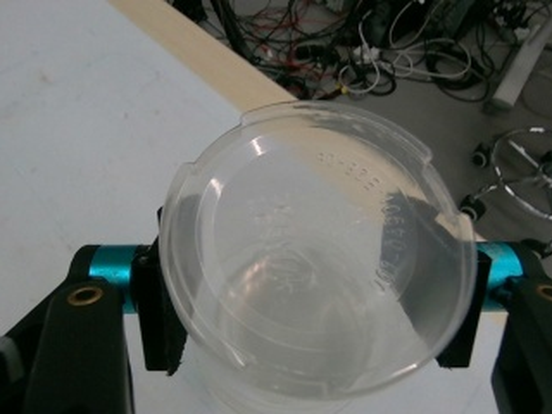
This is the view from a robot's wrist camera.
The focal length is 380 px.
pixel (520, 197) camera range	41.0 inches.
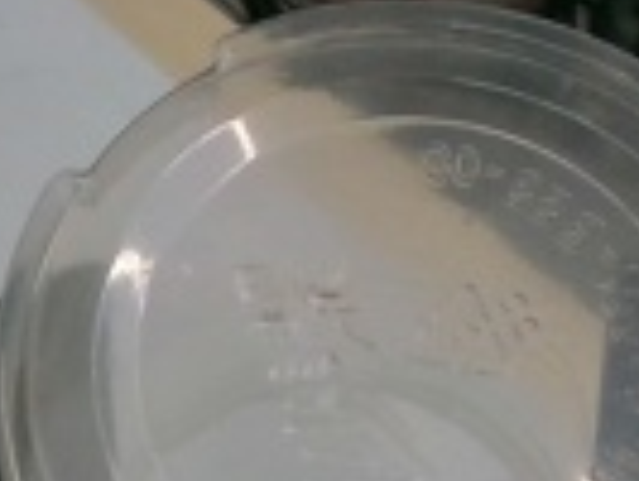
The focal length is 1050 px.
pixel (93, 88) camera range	20.9 inches.
